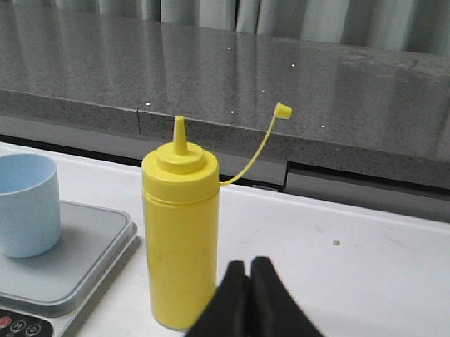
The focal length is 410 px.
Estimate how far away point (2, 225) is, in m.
0.36
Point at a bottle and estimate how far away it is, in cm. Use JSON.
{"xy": [181, 184], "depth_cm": 30.4}
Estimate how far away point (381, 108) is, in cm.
66.4
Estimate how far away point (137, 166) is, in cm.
65.4
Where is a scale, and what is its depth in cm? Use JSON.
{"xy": [36, 295], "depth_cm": 36.3}
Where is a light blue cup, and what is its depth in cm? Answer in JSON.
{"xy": [22, 219], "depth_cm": 36.7}
